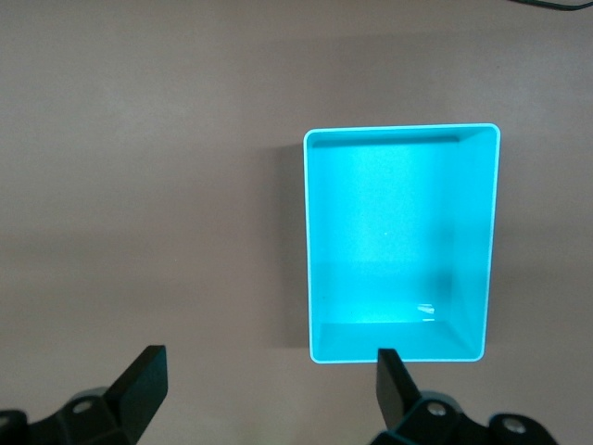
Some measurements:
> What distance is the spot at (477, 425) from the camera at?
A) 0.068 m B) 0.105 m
B
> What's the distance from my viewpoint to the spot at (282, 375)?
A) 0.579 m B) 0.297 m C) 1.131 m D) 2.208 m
A
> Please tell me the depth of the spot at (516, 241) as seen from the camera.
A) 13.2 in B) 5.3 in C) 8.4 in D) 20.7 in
D
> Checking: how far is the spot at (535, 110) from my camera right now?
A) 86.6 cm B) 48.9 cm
B
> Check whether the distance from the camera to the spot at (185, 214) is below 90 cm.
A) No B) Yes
B
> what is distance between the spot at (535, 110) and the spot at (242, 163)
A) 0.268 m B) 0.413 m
B
